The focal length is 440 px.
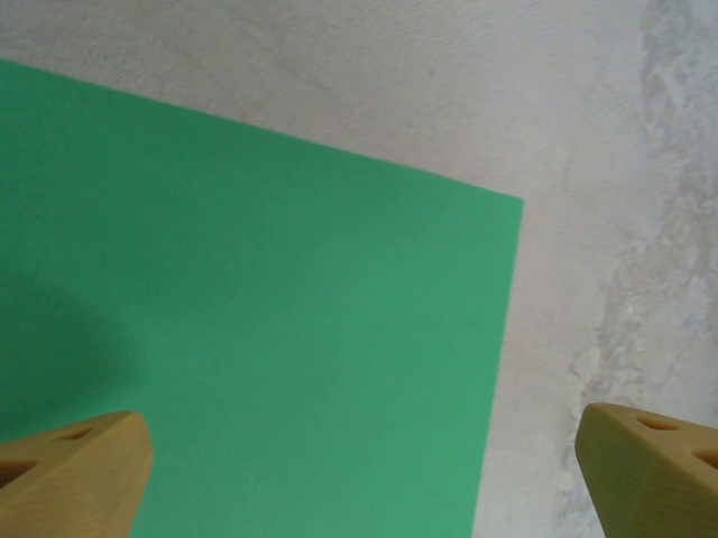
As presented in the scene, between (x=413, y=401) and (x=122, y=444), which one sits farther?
(x=413, y=401)

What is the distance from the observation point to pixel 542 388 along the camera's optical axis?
0.672 ft

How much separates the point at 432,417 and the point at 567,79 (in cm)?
15.4

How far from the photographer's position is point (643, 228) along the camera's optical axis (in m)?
0.240

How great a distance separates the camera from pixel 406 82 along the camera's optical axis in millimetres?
143

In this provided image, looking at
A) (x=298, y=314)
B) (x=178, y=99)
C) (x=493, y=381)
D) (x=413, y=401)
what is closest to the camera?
(x=178, y=99)

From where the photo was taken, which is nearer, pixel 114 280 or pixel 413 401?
pixel 114 280

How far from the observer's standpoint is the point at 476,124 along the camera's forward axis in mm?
162

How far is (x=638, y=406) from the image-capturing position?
26.4 cm

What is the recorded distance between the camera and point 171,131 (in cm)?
10.6

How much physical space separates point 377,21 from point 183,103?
6.7 cm

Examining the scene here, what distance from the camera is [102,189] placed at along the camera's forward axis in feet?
0.328

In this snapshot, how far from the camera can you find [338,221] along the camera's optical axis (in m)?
0.135

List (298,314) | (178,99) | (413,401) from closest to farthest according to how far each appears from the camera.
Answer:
(178,99) → (298,314) → (413,401)

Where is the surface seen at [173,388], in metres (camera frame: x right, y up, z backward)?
(-0.047, -0.032, -0.114)

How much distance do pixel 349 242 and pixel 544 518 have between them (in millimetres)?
186

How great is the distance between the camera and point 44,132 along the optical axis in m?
0.093

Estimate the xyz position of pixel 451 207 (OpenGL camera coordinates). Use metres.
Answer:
(0.035, 0.021, -0.160)

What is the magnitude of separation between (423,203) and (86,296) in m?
0.104

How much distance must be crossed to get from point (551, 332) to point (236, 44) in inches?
6.94

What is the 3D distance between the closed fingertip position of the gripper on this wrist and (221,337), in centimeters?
4.7

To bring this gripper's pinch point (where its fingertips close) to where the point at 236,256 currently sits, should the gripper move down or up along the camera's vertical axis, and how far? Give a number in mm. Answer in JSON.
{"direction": "up", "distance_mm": 37}

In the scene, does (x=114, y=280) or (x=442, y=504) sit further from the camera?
(x=442, y=504)

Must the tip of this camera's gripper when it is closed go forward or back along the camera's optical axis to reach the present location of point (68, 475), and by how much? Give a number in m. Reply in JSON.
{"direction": "back", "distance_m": 0.023}

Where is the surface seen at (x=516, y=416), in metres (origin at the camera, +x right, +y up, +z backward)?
(0.073, -0.068, -0.196)

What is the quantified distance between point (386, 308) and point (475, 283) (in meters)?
0.043

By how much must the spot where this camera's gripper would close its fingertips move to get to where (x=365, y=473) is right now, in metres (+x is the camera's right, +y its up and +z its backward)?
(0.003, -0.038, -0.058)
